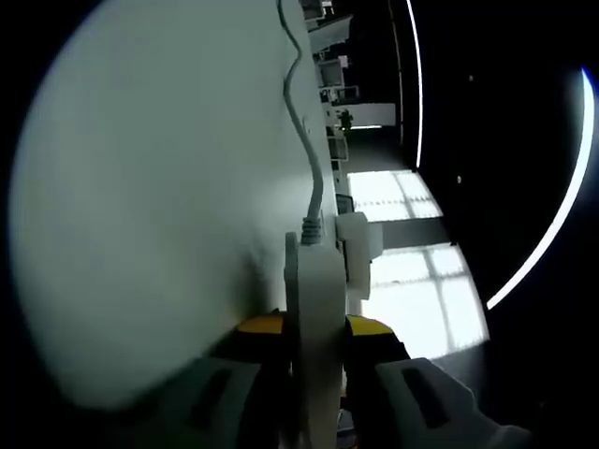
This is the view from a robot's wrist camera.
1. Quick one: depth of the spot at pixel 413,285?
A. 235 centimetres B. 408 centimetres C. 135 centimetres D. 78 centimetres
A.
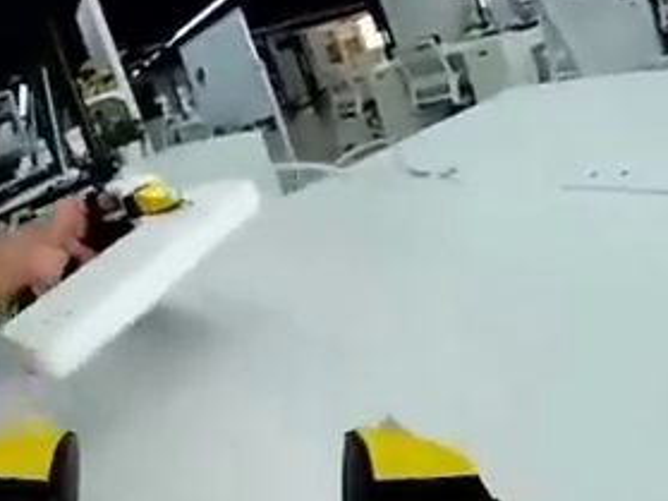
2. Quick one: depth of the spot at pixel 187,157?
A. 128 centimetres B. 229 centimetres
B.
